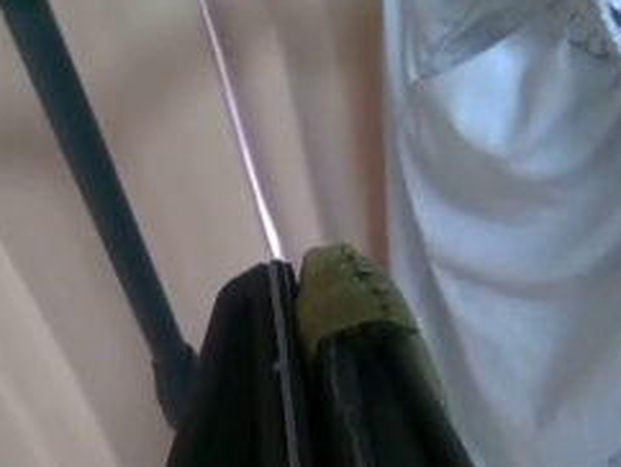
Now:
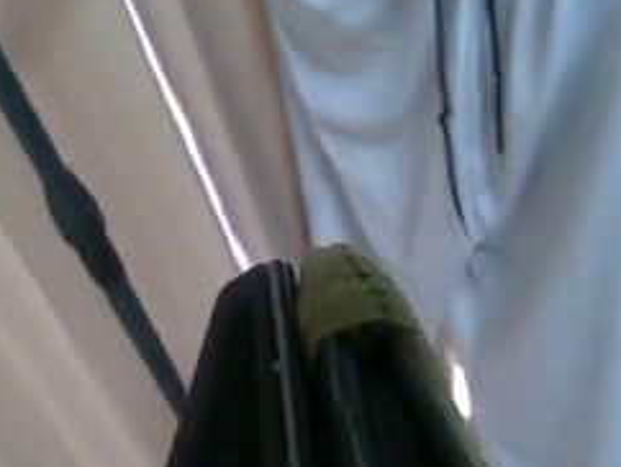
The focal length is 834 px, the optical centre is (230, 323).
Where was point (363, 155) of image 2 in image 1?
[495, 304]
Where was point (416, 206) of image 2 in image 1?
[562, 378]
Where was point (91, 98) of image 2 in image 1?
[186, 219]
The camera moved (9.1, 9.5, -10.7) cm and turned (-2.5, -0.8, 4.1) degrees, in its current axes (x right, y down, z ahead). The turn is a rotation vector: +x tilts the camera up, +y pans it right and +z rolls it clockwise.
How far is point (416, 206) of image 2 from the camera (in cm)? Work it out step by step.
In image 1: (562, 378)
Lens distortion: small
With the camera's turn undone = (562, 378) rotated by (2.5, 0.8, -4.1) degrees = (577, 317)
Shift in x = 577 - 416 = 161 px
Pixels from centre = 577 - 230 = 347 px
Depth = (focal length * move right - pixels from centre * move ahead) / shift = (834 * 9.1 - 347 * (-10.7)) / 161 = (7589.4 - (-3712.9)) / 161 = 11302.3 / 161 = 70.2 cm
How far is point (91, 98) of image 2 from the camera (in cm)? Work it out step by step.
In image 1: (186, 219)
Lens distortion: small
With the camera's turn undone = (186, 219) rotated by (2.5, 0.8, -4.1) degrees = (189, 185)
Shift in x = 189 - 91 = 98 px
Pixels from centre = 189 - 230 = -41 px
Depth = (focal length * move right - pixels from centre * move ahead) / shift = (834 * 9.1 - (-41) * (-10.7)) / 98 = (7589.4 - 438.7) / 98 = 7150.7 / 98 = 73.0 cm
